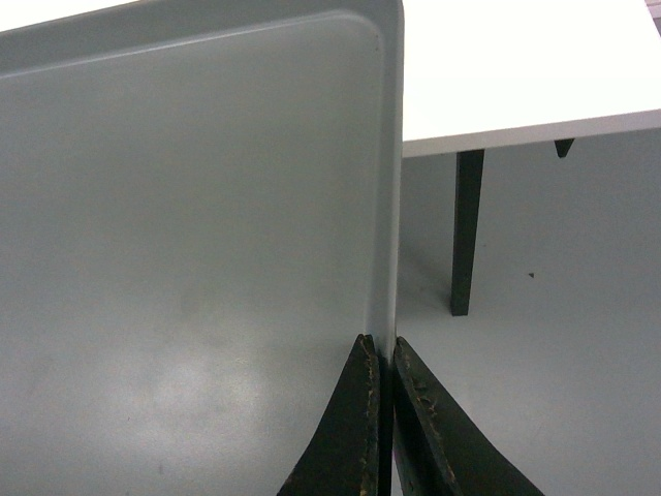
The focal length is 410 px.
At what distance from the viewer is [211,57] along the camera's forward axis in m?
0.177

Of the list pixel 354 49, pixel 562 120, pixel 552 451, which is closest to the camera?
pixel 354 49

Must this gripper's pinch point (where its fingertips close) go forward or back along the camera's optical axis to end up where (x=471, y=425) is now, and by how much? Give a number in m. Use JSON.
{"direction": "back", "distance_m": 0.030}

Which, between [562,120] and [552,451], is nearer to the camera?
[562,120]

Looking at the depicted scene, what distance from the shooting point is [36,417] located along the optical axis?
123 millimetres

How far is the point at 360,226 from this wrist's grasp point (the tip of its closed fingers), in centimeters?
3.9

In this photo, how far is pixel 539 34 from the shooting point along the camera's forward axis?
0.990 feet

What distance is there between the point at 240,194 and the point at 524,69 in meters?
0.250

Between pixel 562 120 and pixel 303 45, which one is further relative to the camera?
pixel 562 120

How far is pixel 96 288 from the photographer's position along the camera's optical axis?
13.7cm

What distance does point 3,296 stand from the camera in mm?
147

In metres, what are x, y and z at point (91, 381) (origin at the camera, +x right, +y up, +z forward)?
(-0.074, -0.038, 0.122)

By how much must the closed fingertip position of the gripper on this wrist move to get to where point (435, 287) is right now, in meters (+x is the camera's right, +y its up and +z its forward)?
(0.216, -0.054, 0.872)

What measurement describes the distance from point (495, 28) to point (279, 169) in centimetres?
26.2

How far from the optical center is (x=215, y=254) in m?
0.131

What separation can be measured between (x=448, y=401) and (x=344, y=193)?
74 millimetres

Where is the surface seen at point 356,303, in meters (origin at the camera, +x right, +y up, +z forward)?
(0.005, -0.013, 0.114)

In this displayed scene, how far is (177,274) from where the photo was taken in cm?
13.1

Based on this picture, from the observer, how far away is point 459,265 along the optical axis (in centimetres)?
80.9

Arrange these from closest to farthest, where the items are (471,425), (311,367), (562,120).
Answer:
(471,425) < (311,367) < (562,120)

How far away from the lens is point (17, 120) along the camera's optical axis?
195mm

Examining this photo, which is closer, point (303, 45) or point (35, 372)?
point (35, 372)

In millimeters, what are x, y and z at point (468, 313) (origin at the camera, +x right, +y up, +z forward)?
(289, -132, 927)

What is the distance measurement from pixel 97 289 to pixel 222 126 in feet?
0.241

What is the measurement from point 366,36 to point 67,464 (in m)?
0.172

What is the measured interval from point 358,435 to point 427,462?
12mm

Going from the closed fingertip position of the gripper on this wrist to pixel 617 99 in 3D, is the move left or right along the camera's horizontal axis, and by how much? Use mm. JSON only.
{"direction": "right", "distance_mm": 171}
